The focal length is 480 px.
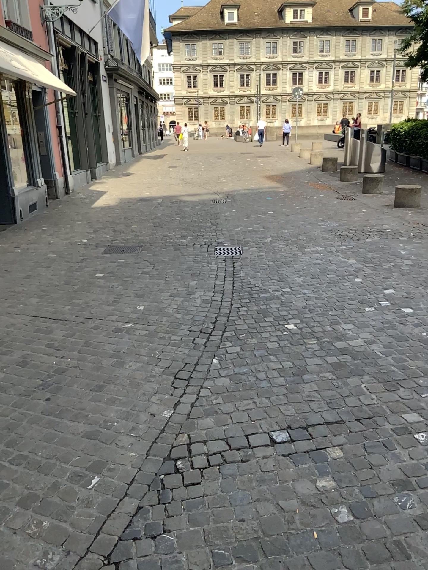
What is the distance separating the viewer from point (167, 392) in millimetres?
3029

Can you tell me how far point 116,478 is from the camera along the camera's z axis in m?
2.26

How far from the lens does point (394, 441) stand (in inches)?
94.6

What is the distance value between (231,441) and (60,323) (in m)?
2.19

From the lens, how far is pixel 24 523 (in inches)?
78.5

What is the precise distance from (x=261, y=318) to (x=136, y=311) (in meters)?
1.15

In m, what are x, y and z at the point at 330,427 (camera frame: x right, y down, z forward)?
(0.63, 0.81, 2.57)

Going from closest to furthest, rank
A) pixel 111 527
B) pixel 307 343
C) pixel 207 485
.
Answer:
pixel 111 527, pixel 207 485, pixel 307 343

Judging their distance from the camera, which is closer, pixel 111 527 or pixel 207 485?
pixel 111 527

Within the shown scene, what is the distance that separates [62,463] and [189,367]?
3.88 ft

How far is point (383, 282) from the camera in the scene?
4859 mm

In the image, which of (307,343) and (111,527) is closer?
(111,527)

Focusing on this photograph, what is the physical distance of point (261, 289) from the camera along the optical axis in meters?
4.87

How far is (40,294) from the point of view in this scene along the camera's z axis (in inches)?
192

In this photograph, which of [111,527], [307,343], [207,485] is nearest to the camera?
[111,527]

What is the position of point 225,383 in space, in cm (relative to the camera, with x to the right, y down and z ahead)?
(8, 69, 312)

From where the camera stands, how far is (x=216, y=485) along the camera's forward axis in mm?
2180

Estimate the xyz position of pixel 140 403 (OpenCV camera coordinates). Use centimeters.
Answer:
(-44, 76, 290)

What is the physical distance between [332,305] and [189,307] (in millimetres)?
1319

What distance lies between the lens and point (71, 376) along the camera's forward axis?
10.5ft

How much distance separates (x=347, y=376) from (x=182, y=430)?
1.16 metres

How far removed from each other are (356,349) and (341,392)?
63 cm
